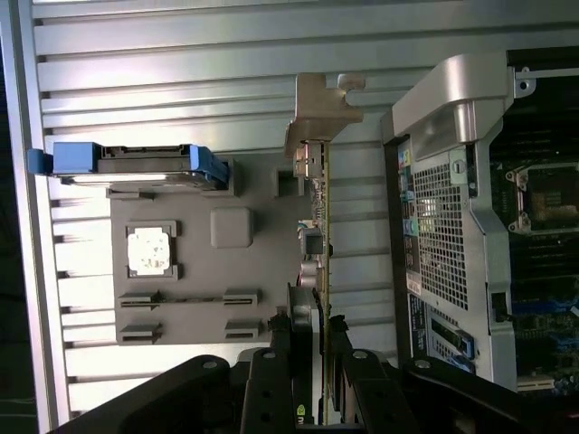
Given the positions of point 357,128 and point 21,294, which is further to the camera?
point 21,294

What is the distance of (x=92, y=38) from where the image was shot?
1.276 ft

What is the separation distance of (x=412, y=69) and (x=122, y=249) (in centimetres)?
37.6

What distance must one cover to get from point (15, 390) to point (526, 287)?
1.563m

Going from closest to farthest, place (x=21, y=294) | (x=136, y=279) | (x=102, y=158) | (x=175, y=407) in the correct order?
(x=175, y=407)
(x=102, y=158)
(x=136, y=279)
(x=21, y=294)

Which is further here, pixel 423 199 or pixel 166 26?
pixel 166 26

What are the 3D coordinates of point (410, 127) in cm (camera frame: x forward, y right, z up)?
(31.1, 10.7, 8.2)

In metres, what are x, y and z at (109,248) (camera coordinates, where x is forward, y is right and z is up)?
(0.395, -0.200, -0.030)

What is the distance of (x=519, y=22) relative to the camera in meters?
0.395

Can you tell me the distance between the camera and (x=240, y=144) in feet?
1.293

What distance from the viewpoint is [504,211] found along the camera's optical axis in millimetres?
380

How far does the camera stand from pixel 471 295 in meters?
0.251

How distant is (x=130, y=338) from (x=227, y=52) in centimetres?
32.6

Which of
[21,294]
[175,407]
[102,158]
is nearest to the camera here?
[175,407]

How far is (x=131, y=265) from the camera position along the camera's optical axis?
374mm

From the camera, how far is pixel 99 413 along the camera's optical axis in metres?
0.077

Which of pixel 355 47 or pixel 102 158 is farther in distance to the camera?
pixel 355 47

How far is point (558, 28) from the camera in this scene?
396 millimetres

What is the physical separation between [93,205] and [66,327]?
142 mm

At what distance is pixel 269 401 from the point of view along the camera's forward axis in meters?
0.082

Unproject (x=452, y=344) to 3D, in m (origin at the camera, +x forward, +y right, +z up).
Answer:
(0.304, 0.141, -0.105)

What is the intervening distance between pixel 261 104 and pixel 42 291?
32.1 centimetres

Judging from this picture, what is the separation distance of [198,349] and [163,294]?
0.074m
